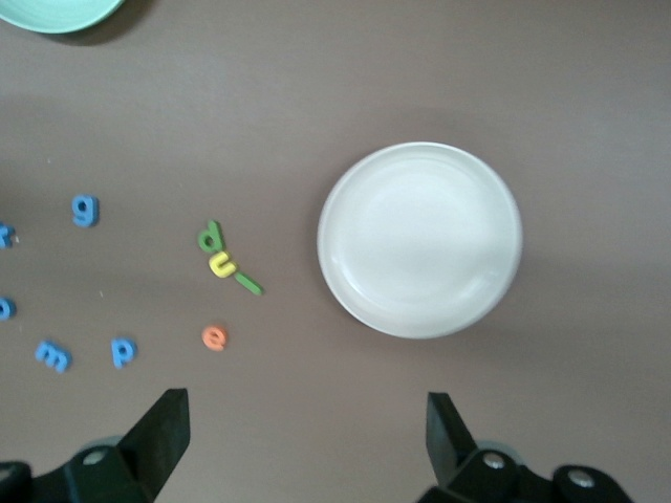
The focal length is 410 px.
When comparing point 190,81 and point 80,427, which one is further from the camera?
point 80,427

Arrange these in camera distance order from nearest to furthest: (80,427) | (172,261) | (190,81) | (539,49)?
1. (539,49)
2. (190,81)
3. (172,261)
4. (80,427)

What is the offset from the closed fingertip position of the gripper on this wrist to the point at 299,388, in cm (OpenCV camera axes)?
(-3.5, 9.8, 31.0)

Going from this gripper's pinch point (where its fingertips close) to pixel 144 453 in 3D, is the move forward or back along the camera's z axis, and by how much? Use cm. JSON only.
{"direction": "back", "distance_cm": 4.9}

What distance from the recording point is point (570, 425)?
459 mm

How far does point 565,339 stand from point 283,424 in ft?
1.103

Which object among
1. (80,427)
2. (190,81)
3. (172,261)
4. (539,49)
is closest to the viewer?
(539,49)

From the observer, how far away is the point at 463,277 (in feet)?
1.399

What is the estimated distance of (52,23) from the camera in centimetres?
39.9

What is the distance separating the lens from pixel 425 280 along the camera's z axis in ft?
1.414

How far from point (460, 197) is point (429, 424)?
1.006ft

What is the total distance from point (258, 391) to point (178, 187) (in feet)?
0.822

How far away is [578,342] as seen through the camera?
439 mm

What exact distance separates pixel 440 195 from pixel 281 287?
7.73 inches

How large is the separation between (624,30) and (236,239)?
42.9 centimetres

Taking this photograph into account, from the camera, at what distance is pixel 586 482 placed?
0.093 metres

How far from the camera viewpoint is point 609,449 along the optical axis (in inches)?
18.15

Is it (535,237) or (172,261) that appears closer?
(535,237)

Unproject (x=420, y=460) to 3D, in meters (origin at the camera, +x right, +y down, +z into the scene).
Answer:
(0.099, 0.248, 0.481)

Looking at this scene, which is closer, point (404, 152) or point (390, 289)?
point (404, 152)

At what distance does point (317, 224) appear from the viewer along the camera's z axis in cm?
43.2

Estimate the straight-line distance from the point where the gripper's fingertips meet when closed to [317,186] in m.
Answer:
0.290

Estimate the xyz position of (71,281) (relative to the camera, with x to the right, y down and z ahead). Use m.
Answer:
(-0.307, 0.033, 0.464)

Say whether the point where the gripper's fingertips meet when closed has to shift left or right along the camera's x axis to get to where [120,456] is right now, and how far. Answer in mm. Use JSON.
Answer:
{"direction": "left", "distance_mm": 49}

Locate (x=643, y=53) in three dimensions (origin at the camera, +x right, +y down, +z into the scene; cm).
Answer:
(28.6, -18.7, 37.8)

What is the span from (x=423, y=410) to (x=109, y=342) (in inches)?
14.84

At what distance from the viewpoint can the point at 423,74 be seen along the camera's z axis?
39.4 cm
